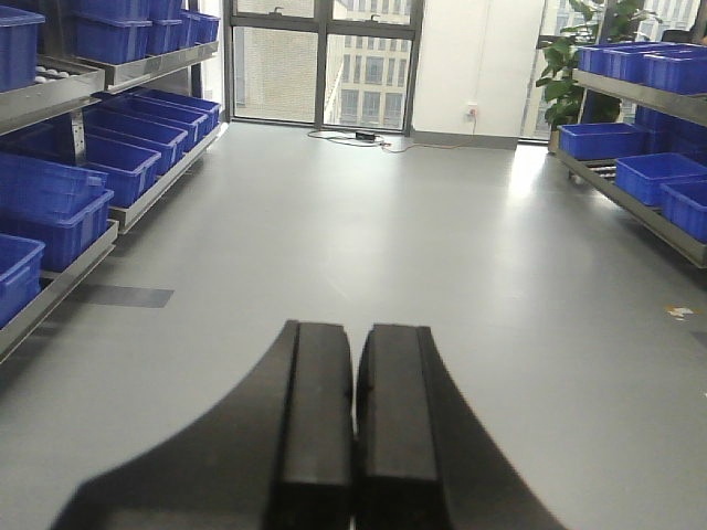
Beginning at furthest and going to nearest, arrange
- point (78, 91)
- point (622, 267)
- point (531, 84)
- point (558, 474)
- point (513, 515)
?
point (531, 84), point (622, 267), point (78, 91), point (558, 474), point (513, 515)

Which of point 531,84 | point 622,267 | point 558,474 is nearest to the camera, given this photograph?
point 558,474

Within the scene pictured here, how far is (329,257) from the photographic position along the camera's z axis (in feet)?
7.715

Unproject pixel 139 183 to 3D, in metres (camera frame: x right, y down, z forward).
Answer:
(-0.813, -0.223, 2.159)

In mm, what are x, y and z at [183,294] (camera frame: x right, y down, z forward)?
(-584, 196, 1974)

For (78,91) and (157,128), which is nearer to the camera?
(78,91)

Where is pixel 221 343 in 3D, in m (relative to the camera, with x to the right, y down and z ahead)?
(-0.385, 0.324, 1.697)

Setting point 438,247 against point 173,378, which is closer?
point 173,378

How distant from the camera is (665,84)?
2.692 metres

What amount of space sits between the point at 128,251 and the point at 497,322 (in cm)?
150.1

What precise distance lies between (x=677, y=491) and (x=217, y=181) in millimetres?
2696

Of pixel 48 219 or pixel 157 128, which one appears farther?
pixel 157 128

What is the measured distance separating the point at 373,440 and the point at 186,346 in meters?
1.694

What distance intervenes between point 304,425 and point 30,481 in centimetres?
133.3

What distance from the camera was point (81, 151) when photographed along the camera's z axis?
6.511 ft

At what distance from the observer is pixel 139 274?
208.9 centimetres

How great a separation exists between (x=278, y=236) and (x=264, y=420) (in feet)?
8.051

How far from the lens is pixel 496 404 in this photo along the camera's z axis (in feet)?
5.009

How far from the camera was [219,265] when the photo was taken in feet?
7.243

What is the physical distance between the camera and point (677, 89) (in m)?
2.621

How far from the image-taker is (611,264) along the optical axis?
8.218 ft

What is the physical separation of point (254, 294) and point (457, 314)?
2.451ft

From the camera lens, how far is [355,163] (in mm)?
3884
